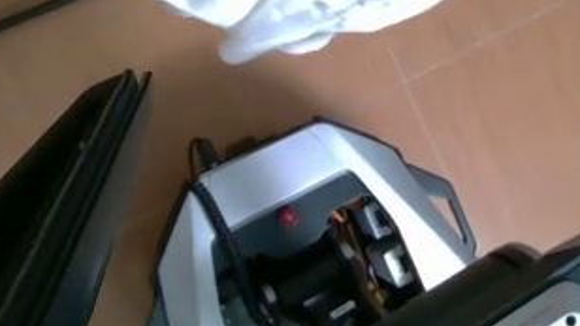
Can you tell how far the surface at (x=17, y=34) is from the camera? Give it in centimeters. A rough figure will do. Around 117 centimeters.
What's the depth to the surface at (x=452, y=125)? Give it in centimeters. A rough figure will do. 138 centimeters.
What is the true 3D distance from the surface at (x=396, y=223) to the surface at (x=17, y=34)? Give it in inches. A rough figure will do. About 30 inches.
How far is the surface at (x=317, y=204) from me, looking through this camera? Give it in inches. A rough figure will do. 41 inches.
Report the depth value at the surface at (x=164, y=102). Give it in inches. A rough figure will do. Roughly 48 inches.
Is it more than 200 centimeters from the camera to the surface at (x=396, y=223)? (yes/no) no
